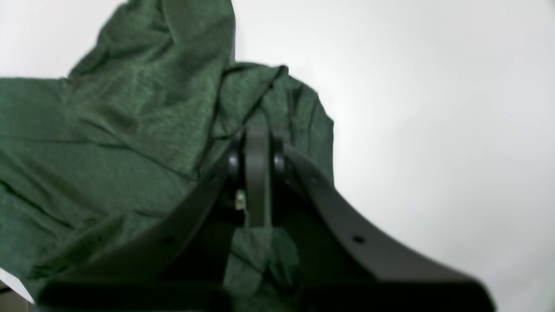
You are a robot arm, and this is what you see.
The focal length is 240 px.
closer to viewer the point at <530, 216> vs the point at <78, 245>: the point at <530, 216>
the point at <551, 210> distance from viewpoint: 0.164m
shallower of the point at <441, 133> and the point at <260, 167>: the point at <260, 167>
